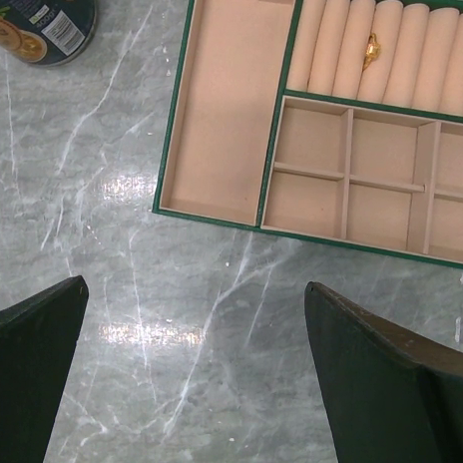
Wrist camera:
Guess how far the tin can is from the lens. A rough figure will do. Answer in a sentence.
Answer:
It's roughly 0.23 m from the lens.
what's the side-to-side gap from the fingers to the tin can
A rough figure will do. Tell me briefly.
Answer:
Maybe 0.09 m left.
